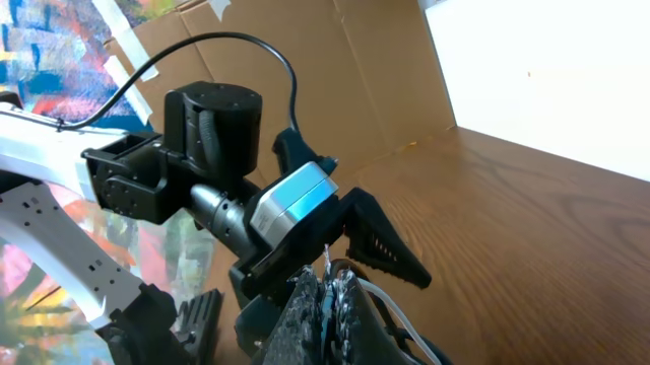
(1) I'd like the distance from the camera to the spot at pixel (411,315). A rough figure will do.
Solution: 45 centimetres
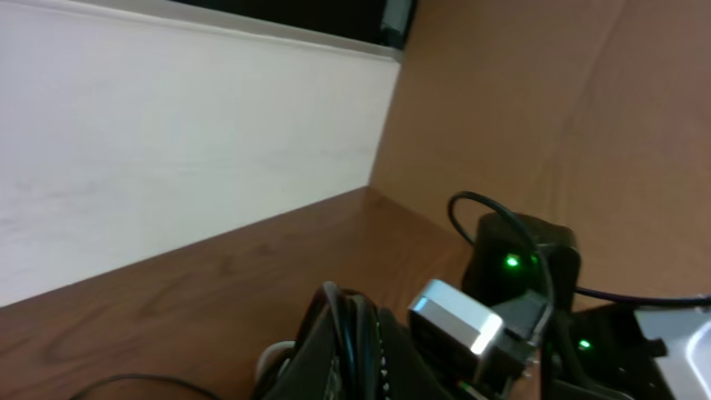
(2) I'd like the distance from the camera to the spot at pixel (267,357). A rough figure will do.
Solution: 48 centimetres
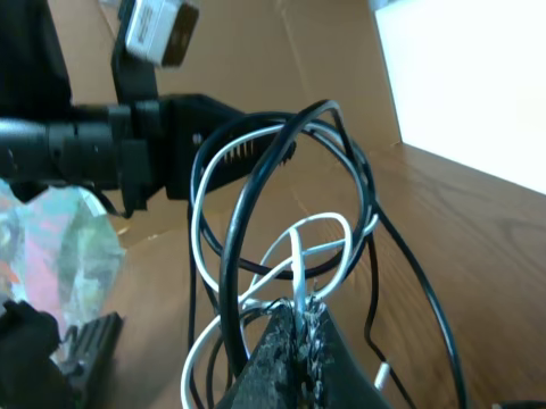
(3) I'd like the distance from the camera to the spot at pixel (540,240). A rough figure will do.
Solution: 48 centimetres
